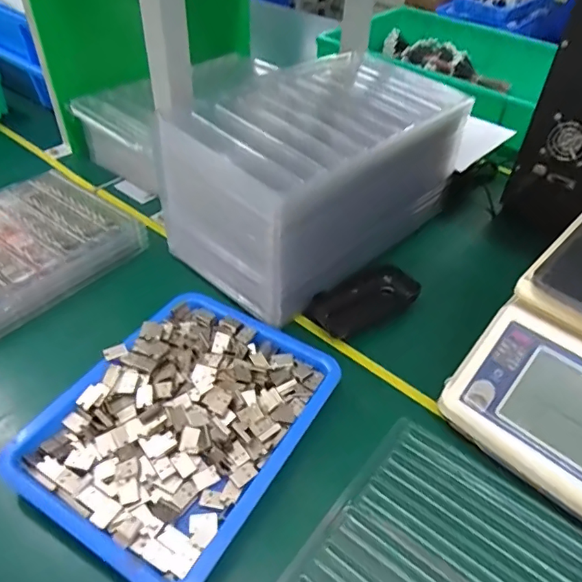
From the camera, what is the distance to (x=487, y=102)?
732mm

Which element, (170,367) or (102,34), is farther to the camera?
(102,34)

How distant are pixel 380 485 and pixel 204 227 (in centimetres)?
27.8

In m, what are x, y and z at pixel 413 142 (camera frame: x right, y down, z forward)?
(0.115, -0.139, 0.474)

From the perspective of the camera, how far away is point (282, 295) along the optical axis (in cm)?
45.8

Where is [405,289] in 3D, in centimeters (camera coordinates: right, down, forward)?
(11.4, -0.2, 50.4)

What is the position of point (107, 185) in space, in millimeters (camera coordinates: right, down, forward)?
(-237, -136, 654)

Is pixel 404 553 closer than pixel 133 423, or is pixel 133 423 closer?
pixel 404 553

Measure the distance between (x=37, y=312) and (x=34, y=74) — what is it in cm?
48.1

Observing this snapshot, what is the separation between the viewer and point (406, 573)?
33.6 cm

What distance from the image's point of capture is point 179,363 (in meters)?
0.419

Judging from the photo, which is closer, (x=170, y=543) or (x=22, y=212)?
(x=170, y=543)

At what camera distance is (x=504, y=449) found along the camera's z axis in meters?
0.375

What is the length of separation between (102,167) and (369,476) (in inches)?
21.79

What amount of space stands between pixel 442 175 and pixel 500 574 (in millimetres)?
395

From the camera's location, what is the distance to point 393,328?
2.180 ft

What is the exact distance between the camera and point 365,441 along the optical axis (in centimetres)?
40.1

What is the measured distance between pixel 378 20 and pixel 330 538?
92.8cm

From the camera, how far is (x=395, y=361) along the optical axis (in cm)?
66.5

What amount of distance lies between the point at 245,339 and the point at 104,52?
1177 mm

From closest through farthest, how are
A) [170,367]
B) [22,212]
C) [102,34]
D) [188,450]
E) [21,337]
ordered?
1. [188,450]
2. [170,367]
3. [21,337]
4. [22,212]
5. [102,34]

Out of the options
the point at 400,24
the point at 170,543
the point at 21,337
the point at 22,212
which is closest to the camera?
the point at 170,543

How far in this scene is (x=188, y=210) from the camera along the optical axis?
495 mm
